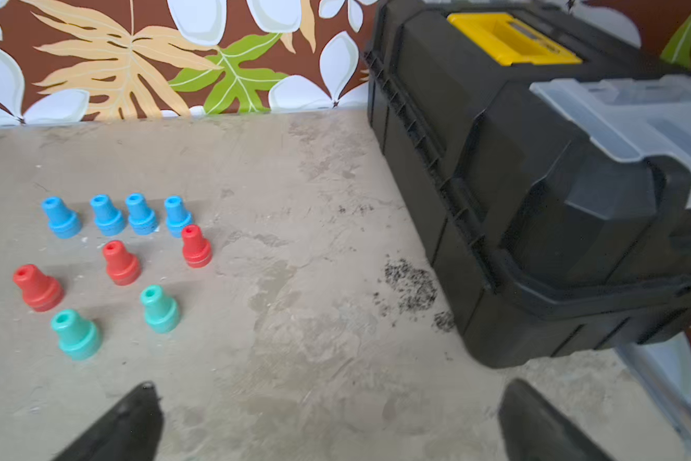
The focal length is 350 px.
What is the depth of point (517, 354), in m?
0.262
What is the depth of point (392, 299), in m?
0.332
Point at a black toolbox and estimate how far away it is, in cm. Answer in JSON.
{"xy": [613, 198], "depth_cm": 17.7}
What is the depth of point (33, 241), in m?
0.368
